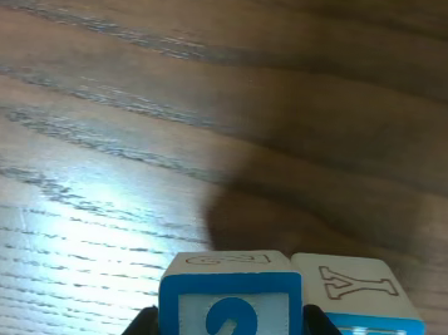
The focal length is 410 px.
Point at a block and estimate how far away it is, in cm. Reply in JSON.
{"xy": [230, 291], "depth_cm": 8.1}
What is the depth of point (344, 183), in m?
0.120
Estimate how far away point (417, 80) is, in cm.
10.9
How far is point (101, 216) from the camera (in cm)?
12.7
